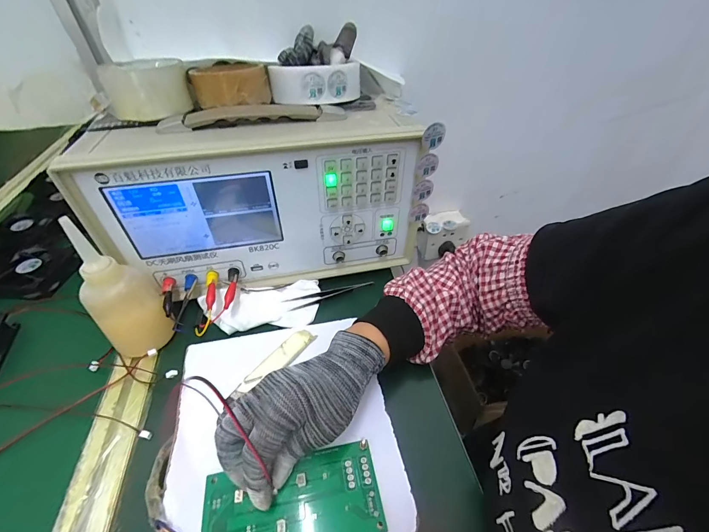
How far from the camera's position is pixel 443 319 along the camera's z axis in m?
0.328

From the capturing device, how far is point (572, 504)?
7.14 inches

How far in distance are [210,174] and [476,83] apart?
1.100ft

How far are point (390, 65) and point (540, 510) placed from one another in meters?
0.487

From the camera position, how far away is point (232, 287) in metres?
0.367

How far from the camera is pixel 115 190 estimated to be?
30.4 cm

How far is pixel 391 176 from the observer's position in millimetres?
352

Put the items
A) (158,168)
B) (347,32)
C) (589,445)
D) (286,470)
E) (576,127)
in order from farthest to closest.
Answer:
(576,127) → (347,32) → (158,168) → (286,470) → (589,445)

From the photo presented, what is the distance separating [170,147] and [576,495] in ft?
1.329

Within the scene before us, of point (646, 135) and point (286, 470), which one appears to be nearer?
point (286, 470)

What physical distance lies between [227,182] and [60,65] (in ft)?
0.897

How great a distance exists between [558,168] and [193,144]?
0.603 m

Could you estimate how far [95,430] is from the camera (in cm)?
30.0

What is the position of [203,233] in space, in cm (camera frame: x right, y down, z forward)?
(-16.9, -3.6, 35.4)

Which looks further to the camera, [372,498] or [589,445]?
[372,498]

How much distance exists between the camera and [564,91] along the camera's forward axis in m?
0.440

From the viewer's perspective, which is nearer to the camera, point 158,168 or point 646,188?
point 158,168

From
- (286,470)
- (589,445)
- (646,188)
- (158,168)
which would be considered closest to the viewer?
(589,445)

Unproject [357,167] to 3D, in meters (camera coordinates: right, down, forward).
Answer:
(0.002, -0.106, 0.340)

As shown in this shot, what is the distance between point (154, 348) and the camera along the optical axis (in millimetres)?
354

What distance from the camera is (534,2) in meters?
0.268

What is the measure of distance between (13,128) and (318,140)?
42.6cm

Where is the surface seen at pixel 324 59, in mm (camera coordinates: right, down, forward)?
(-34, -233, 359)
